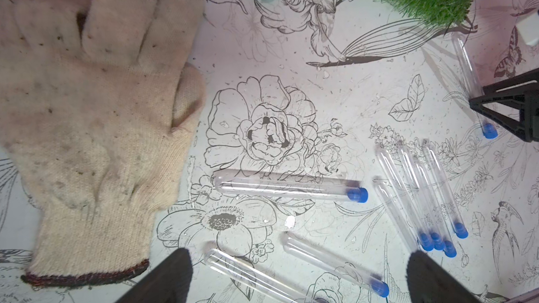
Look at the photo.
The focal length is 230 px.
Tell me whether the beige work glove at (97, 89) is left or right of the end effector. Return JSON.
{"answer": "left"}
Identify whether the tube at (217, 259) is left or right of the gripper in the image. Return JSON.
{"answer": "left"}
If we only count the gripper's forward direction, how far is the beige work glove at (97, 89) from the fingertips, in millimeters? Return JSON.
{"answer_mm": 84}
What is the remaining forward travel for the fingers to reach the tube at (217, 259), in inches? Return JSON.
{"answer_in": 2.8}
